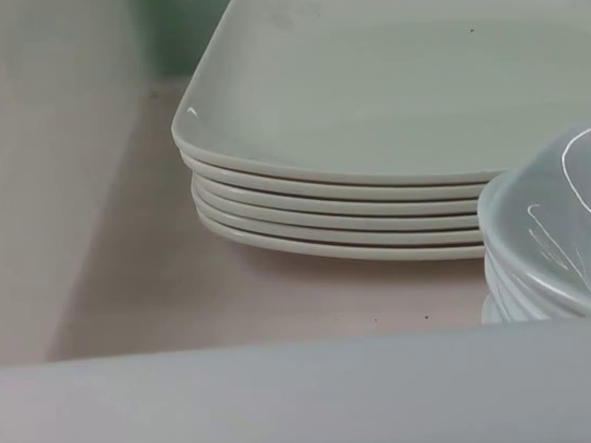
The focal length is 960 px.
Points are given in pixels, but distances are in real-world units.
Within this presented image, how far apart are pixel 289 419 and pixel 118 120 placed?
422 millimetres

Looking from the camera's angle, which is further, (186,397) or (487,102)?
(487,102)

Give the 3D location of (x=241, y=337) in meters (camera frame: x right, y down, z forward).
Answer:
(-0.021, 0.046, 0.386)

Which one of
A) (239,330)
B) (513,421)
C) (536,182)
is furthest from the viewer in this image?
(239,330)

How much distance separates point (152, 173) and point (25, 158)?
0.335ft

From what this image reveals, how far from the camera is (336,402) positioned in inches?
5.59

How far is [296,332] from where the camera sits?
38.3 cm

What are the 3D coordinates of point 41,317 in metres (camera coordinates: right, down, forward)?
(-0.102, 0.039, 0.406)

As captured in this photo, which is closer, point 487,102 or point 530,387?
point 530,387

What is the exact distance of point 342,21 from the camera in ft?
1.790

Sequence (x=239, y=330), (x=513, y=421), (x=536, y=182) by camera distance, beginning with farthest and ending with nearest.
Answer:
(x=239, y=330), (x=536, y=182), (x=513, y=421)

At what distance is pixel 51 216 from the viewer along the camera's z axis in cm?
43.7

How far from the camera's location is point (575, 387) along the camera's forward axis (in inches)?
5.43

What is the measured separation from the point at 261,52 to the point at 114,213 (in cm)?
11.8

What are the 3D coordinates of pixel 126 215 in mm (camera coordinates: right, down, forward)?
(-81, -3, 481)

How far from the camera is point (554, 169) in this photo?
0.970 feet

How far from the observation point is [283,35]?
0.537m

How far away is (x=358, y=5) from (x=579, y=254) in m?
0.310

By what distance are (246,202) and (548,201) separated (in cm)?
14.2

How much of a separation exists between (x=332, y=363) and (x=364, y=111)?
32.5 centimetres

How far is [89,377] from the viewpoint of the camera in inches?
6.03

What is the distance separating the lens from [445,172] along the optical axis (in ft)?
1.222

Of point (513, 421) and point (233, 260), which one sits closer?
point (513, 421)
